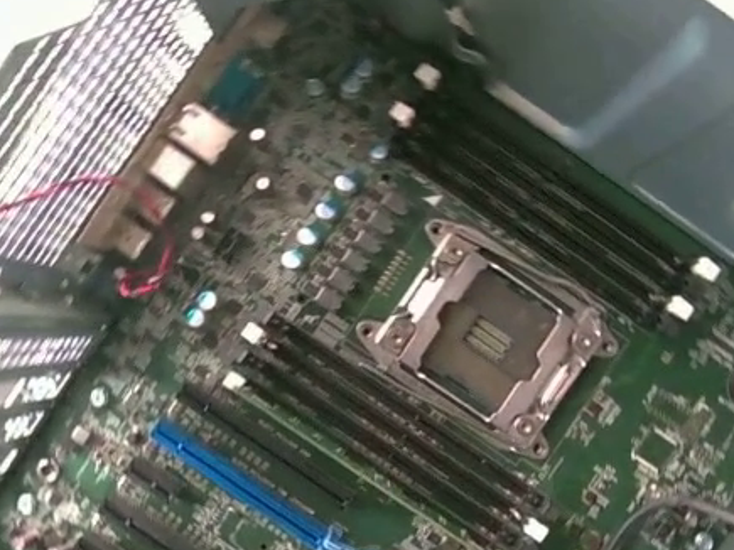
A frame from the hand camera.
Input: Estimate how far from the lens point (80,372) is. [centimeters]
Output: Estimated at 29.9 cm.
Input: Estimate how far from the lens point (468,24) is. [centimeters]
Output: Estimated at 26.6 cm.
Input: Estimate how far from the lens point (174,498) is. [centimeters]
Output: Estimated at 29.4 cm.
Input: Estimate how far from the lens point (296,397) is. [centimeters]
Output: Estimated at 29.4 cm.
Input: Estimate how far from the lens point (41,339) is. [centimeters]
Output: Estimated at 24.5 cm.
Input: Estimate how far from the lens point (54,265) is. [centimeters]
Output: Estimated at 26.8 cm.
